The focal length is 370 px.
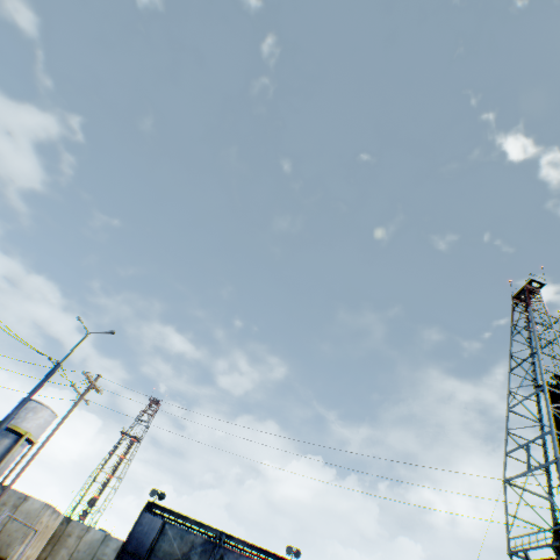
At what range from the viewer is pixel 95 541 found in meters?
23.9

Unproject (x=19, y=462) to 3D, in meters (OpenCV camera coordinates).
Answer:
(-26.98, 19.58, 41.12)

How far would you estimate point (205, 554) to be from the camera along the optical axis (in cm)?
2422

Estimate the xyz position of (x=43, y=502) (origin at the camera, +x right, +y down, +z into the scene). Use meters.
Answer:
(-13.33, 12.94, 22.22)

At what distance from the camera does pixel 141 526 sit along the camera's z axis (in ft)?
81.1

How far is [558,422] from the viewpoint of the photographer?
2909 cm

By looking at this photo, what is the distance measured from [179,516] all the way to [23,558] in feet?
27.9

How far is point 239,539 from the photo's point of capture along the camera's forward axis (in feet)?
82.8

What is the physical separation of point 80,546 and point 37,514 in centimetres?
402

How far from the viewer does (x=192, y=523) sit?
25.5 meters

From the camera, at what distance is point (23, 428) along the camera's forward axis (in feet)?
134

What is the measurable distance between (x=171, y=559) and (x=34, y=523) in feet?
27.2

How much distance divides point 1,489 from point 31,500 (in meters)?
1.81

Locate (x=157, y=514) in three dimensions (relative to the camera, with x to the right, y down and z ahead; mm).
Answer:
(-7990, 15919, 25272)

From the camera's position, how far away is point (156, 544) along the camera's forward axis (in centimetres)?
2429

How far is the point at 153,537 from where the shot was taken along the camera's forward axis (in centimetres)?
2440
